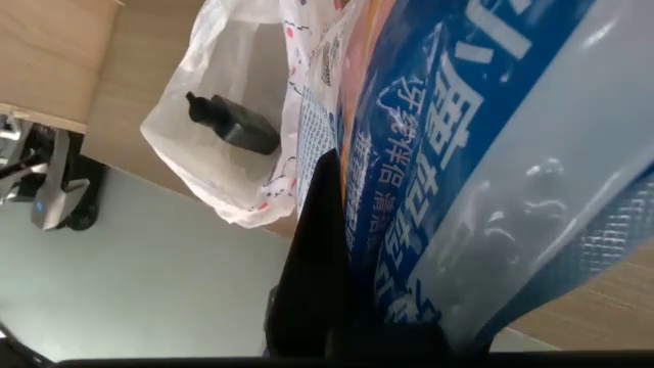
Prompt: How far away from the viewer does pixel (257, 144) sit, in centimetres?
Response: Roughly 44.9 centimetres.

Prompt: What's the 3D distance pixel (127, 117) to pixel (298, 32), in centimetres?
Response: Roughly 46.5 centimetres.

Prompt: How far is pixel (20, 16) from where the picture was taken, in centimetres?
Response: Roughly 57.9 centimetres.

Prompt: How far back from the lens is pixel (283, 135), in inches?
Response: Roughly 14.7 inches.

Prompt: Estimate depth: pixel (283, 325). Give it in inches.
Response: Roughly 2.7 inches.

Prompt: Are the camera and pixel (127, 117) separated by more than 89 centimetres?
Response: No.

